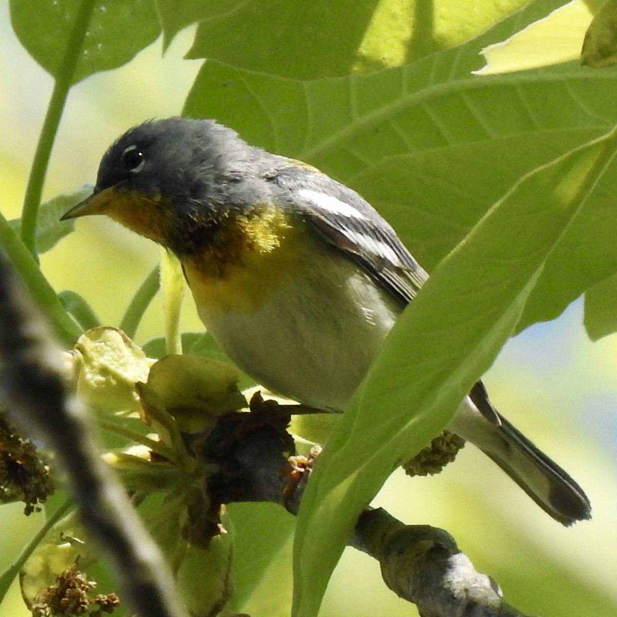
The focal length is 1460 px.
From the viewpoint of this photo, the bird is 0.24 meters away.
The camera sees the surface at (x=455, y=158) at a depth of 0.22 meters.
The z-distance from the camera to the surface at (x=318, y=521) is 0.17 meters.
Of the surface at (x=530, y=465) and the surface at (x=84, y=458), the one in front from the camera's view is the surface at (x=84, y=458).
